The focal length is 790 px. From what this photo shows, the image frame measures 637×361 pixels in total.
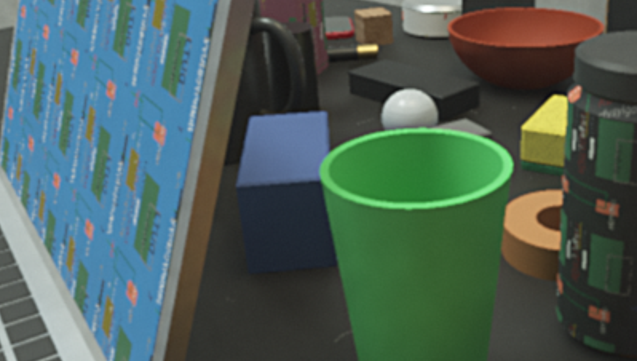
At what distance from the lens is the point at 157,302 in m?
0.292

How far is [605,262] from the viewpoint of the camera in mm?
311

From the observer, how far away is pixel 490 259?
27.6cm

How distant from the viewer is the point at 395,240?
261mm

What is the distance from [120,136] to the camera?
337 millimetres

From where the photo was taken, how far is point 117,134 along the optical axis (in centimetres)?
34.0

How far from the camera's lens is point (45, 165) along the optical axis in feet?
1.447

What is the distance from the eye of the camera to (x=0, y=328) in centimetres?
38.4
